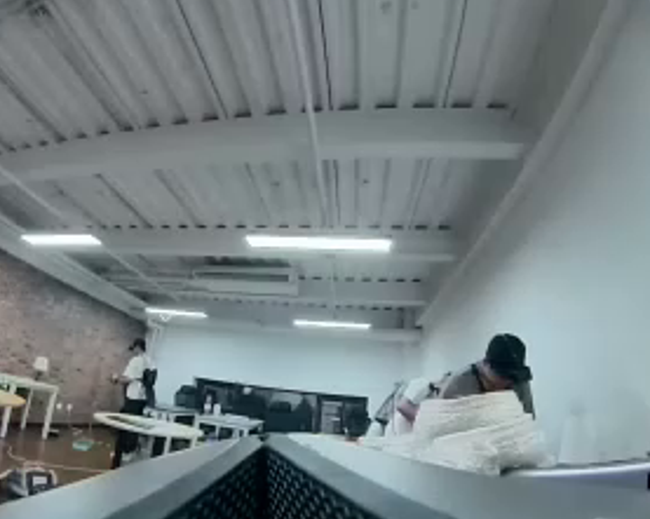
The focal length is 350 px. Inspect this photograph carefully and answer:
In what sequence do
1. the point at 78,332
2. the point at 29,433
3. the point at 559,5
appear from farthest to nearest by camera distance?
the point at 78,332 > the point at 29,433 > the point at 559,5

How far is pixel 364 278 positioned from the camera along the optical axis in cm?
530.9

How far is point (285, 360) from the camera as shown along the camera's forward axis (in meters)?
5.322

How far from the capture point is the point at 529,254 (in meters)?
2.378

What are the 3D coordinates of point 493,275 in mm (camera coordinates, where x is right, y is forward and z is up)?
(1460, 2994, -141)

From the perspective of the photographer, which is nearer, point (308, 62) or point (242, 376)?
point (308, 62)

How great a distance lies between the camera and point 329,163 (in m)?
2.860

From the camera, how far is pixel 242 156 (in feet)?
7.796

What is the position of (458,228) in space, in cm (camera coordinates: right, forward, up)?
(141.6, 371.2, 31.8)

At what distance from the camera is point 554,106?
1730mm

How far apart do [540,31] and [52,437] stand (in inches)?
256.23

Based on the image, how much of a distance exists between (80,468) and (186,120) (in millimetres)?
3710

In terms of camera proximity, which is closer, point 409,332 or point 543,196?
point 543,196

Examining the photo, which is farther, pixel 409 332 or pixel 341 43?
pixel 409 332

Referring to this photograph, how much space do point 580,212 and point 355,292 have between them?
382.7 cm

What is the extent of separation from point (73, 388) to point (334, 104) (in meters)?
5.821

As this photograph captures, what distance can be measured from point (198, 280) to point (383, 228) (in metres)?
2.650

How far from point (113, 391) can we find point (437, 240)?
619.5 cm

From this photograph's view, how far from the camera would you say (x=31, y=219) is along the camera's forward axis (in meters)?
3.832

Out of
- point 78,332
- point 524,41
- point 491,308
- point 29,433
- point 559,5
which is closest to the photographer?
point 559,5

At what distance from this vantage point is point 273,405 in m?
5.255

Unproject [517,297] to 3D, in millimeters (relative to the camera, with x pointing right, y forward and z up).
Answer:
(1408, 2497, -271)

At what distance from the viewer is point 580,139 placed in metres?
1.741
